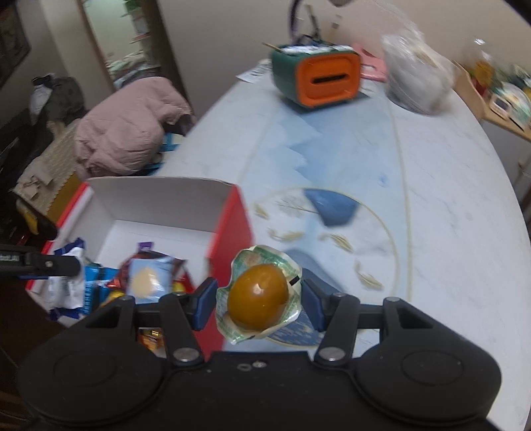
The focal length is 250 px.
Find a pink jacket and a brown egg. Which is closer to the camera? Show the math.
Pink jacket: at (118, 137), depth ~ 79.0 cm
Brown egg: at (257, 301), depth ~ 12.6 cm
Compare the depths: 12.6 < 79.0
Closer to the camera: brown egg
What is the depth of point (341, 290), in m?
0.293
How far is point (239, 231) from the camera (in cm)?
28.9
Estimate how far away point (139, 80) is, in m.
0.832
